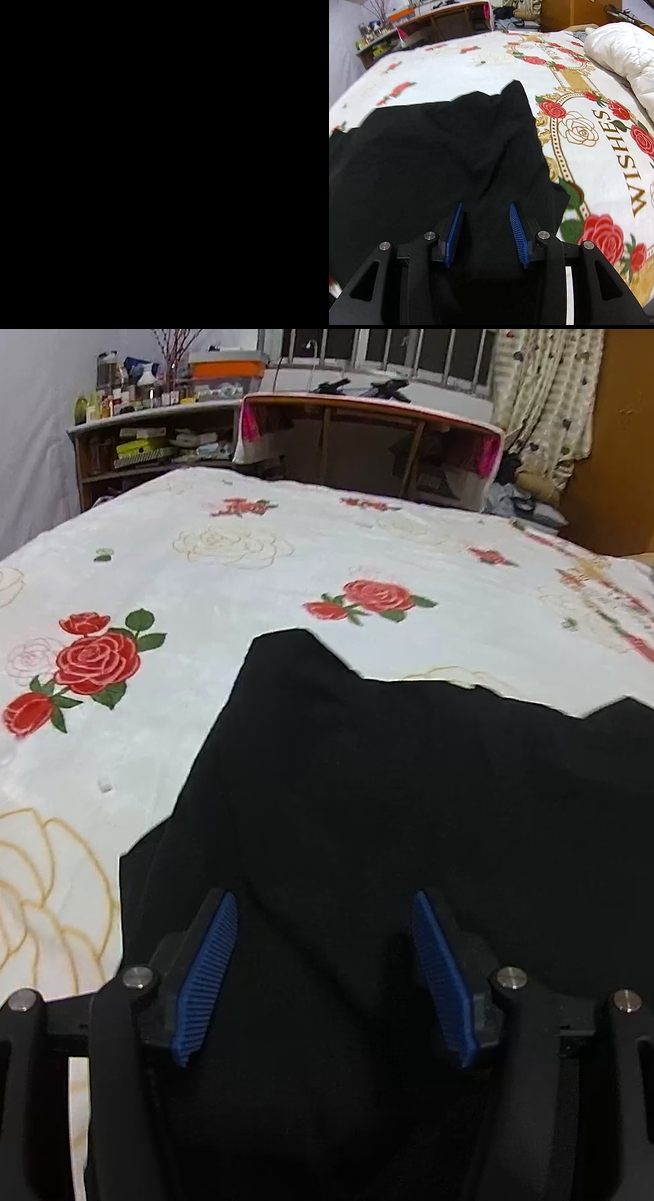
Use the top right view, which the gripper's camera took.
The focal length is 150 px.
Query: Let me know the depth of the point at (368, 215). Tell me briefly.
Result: The camera is 4.3 inches from the point at (368, 215).
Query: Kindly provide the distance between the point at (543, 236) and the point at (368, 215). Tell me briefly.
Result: roughly 6.1 inches
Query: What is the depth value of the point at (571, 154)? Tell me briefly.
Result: About 9.6 inches from the camera.
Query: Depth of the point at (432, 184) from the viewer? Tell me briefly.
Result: Looks like 5.2 inches.
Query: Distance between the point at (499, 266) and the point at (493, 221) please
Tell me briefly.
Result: It comes to 1.5 inches.
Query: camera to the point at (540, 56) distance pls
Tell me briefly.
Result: I'd say 19.6 inches.
